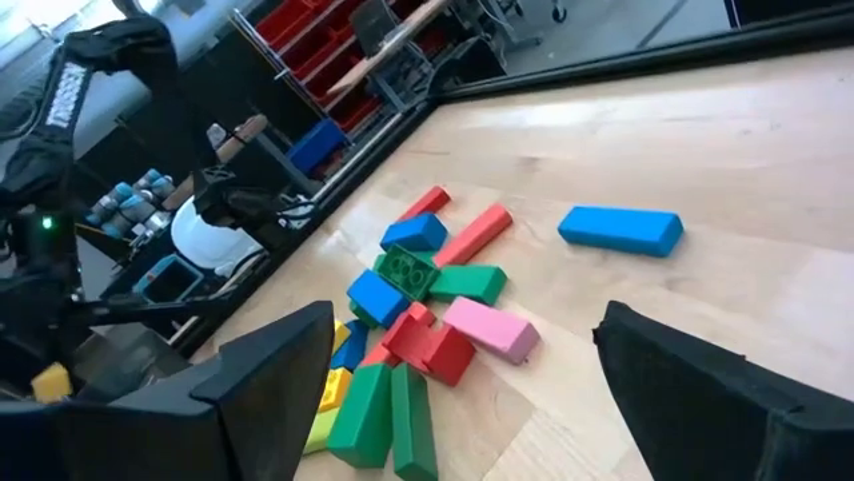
the long red block located at (494, 221) from gripper fingertips ... 266 mm
gripper advance needed to reach the blue block located at (621, 229) ... 156 mm
L/R offset from the jaws to the blue block located at (621, 229) ... 107 mm right
the blue brick located at (419, 233) lateral offset relative to the gripper ... 20 mm left
